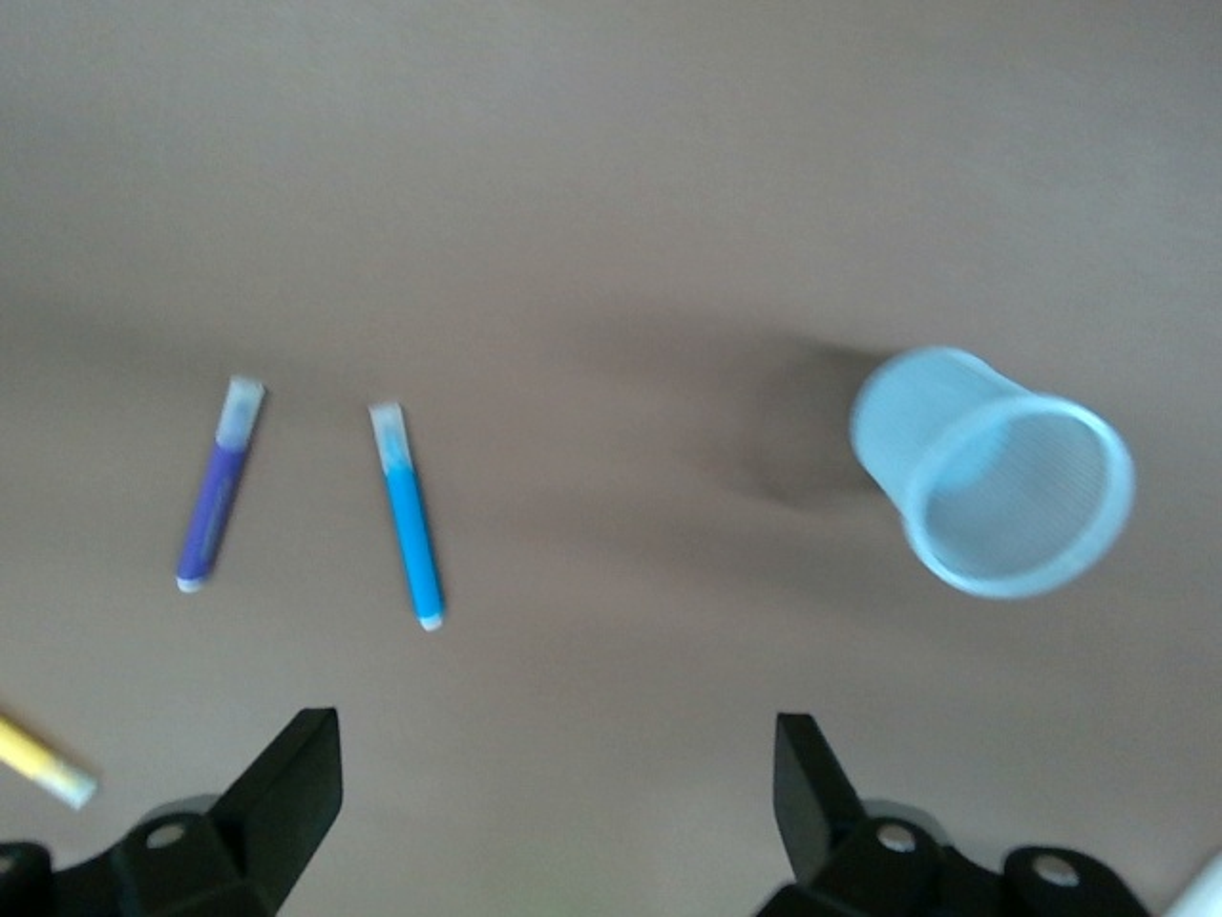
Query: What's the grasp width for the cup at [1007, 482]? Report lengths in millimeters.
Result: 84mm.
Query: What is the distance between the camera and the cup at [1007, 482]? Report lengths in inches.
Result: 14.8in.
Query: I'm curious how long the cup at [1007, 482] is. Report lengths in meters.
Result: 0.128m.
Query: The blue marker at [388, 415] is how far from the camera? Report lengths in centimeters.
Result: 38.9cm.
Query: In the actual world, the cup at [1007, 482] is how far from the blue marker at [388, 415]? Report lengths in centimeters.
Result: 32.2cm.
